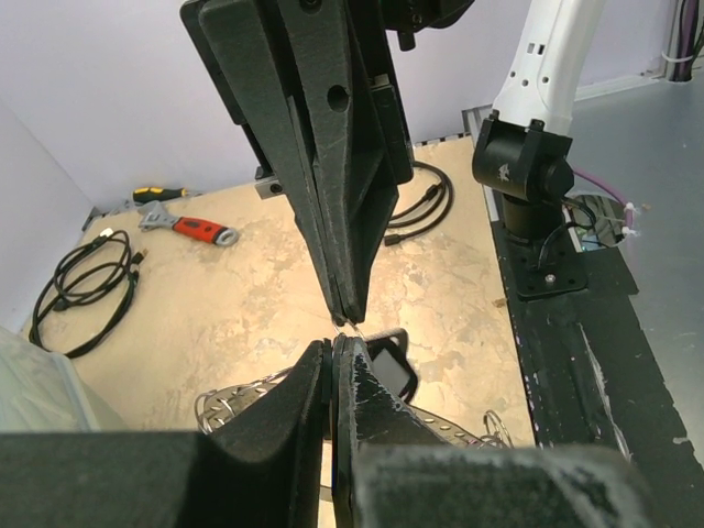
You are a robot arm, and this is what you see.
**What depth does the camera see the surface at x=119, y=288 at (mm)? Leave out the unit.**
719

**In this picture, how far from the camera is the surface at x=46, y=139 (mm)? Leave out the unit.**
851

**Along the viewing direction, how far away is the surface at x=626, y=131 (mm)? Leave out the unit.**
614

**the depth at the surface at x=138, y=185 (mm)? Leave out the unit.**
915

